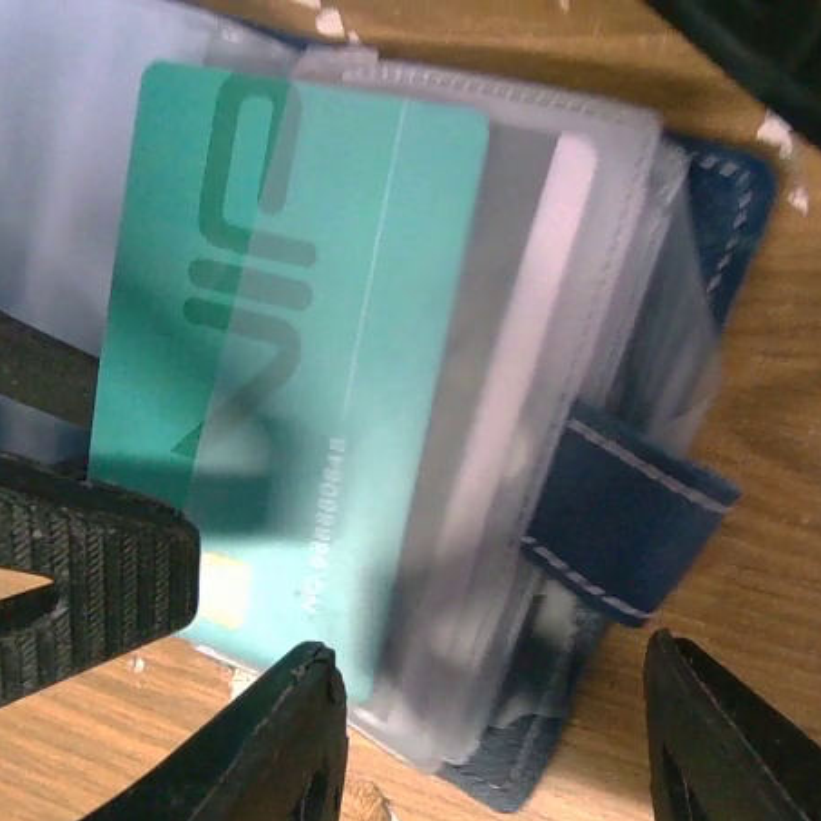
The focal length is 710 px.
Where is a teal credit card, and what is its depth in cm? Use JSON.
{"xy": [298, 216], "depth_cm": 9.9}
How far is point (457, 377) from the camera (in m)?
0.094
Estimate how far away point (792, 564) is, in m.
0.098
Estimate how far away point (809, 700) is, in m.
0.099
